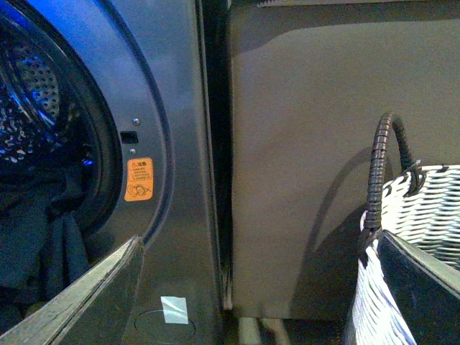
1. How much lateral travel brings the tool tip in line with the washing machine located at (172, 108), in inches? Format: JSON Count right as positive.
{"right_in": -2.7}
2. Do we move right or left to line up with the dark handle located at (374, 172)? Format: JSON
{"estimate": "right"}
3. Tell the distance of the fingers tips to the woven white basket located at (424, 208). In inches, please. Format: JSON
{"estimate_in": 13.7}
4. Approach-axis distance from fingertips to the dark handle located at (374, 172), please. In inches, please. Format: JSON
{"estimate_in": 4.7}
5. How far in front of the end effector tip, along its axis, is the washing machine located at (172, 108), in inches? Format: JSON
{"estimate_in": 8.7}
